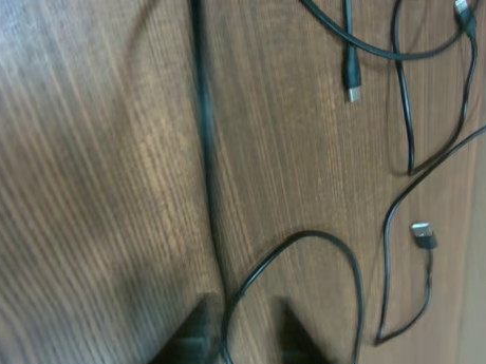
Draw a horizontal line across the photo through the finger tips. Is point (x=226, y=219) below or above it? Above.
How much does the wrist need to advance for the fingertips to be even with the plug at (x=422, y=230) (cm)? 17.0 centimetres.
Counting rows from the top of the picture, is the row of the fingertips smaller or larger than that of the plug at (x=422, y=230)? Larger.
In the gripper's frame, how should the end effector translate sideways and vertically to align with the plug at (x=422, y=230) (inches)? Right by 5.7 inches, down by 3.2 inches.
